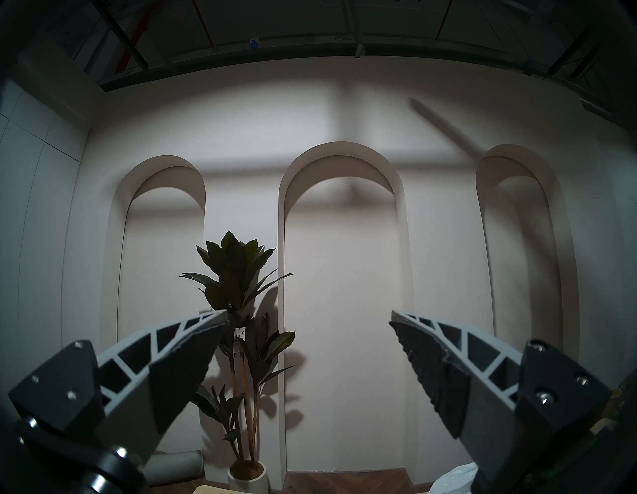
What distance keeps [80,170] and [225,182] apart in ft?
4.55

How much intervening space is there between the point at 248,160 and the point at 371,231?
0.97m

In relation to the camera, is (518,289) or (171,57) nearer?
(518,289)

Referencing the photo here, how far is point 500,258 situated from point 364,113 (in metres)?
1.41

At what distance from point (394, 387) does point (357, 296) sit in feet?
2.06

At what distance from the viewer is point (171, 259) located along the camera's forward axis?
5.476ft

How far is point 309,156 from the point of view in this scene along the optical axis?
1666 mm

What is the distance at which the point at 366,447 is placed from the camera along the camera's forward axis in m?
1.40

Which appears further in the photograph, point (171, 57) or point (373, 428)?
point (171, 57)

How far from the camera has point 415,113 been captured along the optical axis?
160.3 centimetres

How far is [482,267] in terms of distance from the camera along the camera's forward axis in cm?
139.2

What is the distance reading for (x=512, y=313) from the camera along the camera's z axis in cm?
150.2

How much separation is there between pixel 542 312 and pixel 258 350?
1.99 meters

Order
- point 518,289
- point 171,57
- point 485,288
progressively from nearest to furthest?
point 485,288 < point 518,289 < point 171,57

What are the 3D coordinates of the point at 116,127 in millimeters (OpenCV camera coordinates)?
(-1651, -984, 1724)

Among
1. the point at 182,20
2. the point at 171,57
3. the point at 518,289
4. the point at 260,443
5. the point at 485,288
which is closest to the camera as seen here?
the point at 260,443

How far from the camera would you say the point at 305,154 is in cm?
161.9

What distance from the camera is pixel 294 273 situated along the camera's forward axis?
1.63 meters

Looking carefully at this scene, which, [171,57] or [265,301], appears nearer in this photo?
[265,301]

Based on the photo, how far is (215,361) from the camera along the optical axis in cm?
137.2

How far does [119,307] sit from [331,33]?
4.19 metres

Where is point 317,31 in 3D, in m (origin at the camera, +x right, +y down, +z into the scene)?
(0.056, -3.068, 3.053)

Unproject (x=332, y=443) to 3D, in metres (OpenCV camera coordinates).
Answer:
(0.123, 1.289, 1.420)
